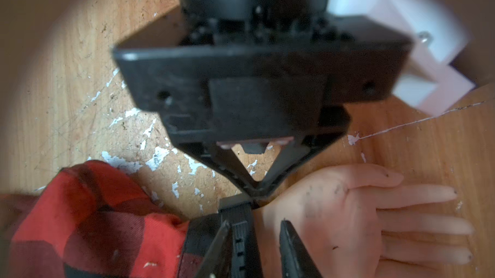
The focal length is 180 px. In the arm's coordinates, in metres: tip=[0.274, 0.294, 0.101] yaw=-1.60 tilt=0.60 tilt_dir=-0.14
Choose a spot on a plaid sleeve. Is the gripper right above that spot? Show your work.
Plaid sleeve: at (95, 242)
Going straight down, the gripper lands at: (250, 195)
Offset right in the picture ~ -0.104 m
Offset up in the picture ~ -0.017 m
Picture right, in the arm's axes = (cos(yaw), sin(yaw)) = (cos(-1.60), sin(-1.60)) = (-0.029, -1.000)
Picture up, in the arm's axes = (-sin(yaw), cos(yaw)) = (1.000, -0.029)
Move = offset right * picture right + offset up * picture up = -0.104 * (-0.029, -1.000) + (-0.017) * (1.000, -0.029) = (-0.014, 0.104) m
Goal = tip + move = (0.274, 0.294) + (-0.014, 0.104) = (0.260, 0.398) m
Distance to move = sqrt((-0.014)**2 + 0.104**2) = 0.105 m
Lined up (within 0.02 m)? 0.105 >= 0.02, so no
